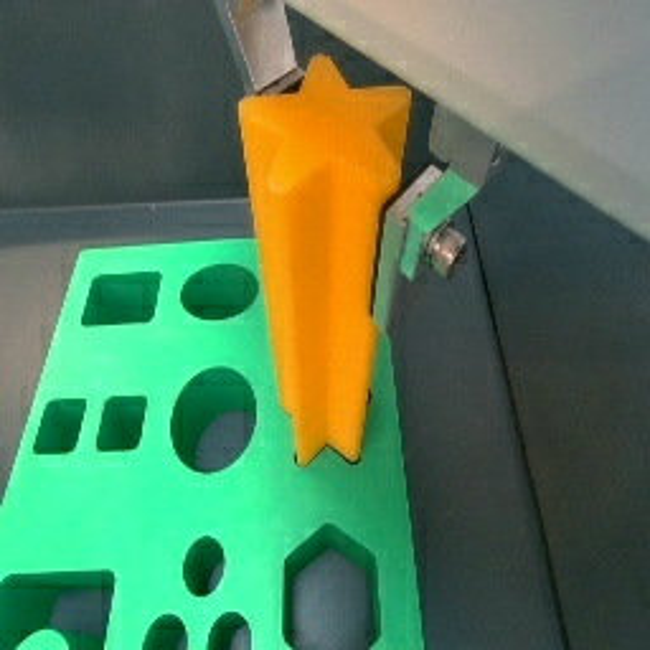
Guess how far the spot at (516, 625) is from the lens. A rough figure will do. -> 0.23 meters
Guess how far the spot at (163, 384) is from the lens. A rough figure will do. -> 0.25 meters
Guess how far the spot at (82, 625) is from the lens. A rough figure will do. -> 0.23 meters
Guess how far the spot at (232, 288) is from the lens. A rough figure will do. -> 0.31 meters
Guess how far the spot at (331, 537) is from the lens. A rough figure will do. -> 0.23 meters
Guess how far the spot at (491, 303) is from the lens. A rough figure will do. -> 0.32 meters
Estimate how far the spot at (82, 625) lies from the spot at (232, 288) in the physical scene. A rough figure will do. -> 0.19 meters
